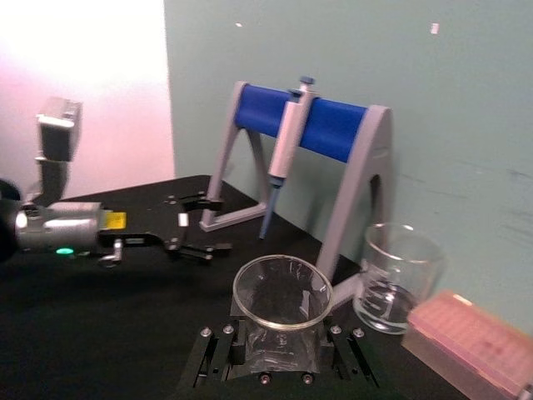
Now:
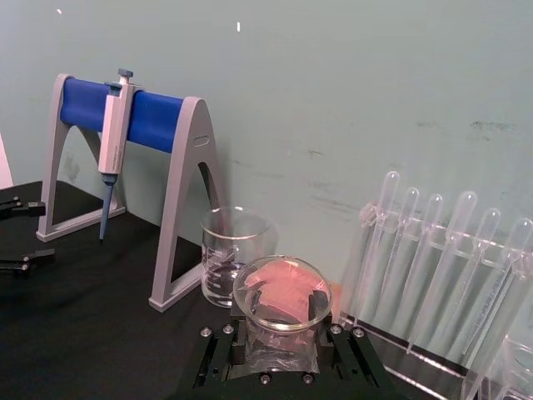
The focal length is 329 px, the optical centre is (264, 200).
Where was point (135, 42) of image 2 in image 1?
[309, 50]
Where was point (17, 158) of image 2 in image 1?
[182, 154]
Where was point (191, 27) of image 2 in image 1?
[375, 32]
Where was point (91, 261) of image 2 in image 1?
[245, 256]
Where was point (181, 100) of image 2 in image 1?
[363, 108]
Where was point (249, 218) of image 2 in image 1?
[415, 240]
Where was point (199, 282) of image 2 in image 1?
[352, 296]
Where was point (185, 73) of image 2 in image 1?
[359, 80]
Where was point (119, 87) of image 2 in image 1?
[300, 94]
